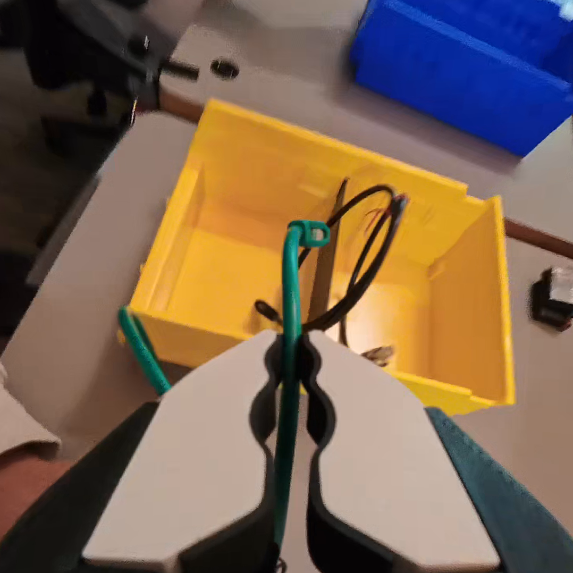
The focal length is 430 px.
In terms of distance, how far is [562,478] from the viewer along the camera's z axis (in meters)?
0.39

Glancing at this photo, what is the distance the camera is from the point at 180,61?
57.2cm

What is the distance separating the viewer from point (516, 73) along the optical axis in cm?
55.4

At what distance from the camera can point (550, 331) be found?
48.8 cm

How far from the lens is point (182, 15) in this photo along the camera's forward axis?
2.530 ft

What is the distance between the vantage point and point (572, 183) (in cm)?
64.3

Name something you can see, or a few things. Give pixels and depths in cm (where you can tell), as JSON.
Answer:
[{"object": "green ethernet cord", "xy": [289, 346]}, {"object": "thin black wire", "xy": [369, 252]}, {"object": "blue bin", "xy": [469, 53], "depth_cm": 55.6}, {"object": "yellow bin", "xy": [469, 291], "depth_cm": 40.7}]

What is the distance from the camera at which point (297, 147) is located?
41.6cm

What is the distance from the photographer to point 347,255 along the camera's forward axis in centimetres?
47.6

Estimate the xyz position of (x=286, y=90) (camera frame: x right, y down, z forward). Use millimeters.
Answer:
(2, -235, 594)

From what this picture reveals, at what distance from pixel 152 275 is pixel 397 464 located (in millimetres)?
308

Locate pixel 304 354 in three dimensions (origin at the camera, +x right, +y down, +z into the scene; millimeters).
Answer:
(5, 21, 122)

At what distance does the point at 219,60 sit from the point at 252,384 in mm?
580
